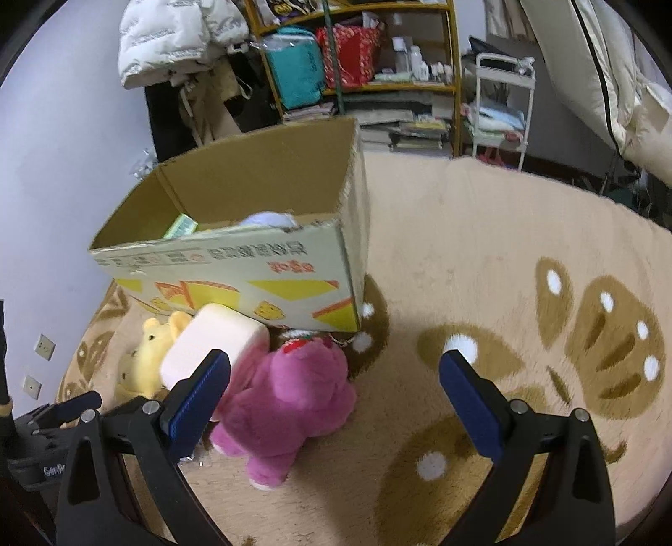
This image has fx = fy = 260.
<question>What's the depth to the point at (305,61) (centimeters)? Roughly is fine. Digits only.</question>
<answer>64</answer>
<question>From the camera's point of view, is the point at (383,149) or the point at (385,290) farther away?</question>
<answer>point at (383,149)</answer>
<question>Next, the distance between the point at (383,149) and the point at (234,178). I need it in centimeters. Roughly is fine. Digits only.</question>
<answer>83</answer>
<question>Is the point at (234,178) less than 10 centimeters out from the lens?</question>
<answer>no</answer>
<question>How far is it from the point at (305,61) over to the point at (450,405) (centimeters)? Roughly is fine. Digits only.</question>
<answer>97</answer>
